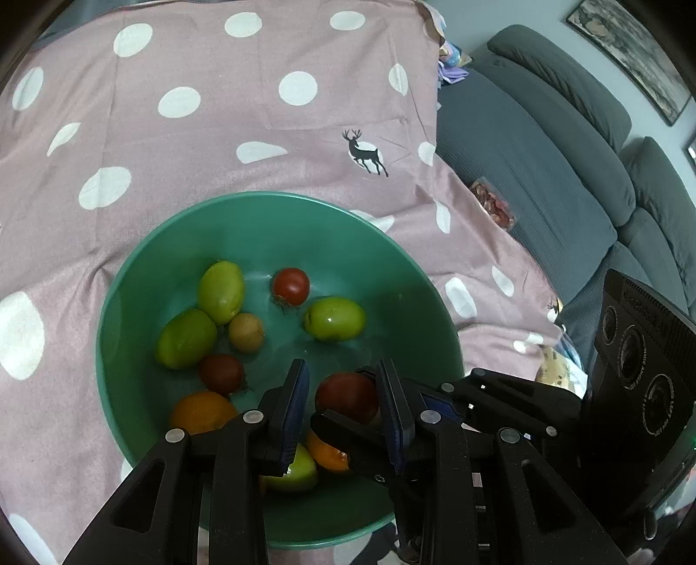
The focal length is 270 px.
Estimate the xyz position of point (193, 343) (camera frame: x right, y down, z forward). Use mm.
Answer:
(-95, 29, 146)

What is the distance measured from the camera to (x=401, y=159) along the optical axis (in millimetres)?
448

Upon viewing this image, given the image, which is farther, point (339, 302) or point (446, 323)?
point (339, 302)

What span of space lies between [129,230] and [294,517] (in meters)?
0.256

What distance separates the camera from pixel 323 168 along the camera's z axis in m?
0.336

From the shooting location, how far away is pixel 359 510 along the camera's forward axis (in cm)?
10.3

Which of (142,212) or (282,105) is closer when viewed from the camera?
(142,212)

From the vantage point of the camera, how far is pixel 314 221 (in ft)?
0.623

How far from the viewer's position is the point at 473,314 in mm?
342

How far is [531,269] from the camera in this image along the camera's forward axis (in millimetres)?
475

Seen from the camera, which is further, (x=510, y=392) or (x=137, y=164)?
(x=137, y=164)

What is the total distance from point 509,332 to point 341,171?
348mm

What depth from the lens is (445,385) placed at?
12.5 centimetres

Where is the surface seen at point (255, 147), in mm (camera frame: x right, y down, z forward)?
(-120, -199, 304)

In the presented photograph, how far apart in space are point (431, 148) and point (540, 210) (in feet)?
0.942

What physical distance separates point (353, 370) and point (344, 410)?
4.12 inches

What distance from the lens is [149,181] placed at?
21.1 centimetres
